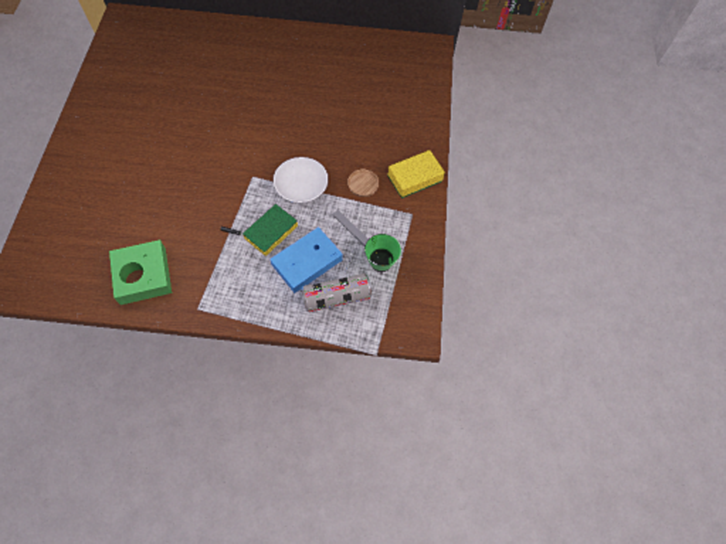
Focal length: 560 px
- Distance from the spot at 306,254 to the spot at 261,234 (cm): 10.8
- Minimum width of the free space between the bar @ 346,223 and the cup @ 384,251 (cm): 2.2
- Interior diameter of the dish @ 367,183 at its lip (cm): 6.6
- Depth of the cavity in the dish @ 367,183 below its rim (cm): 0.9
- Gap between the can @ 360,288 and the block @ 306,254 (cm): 1.0
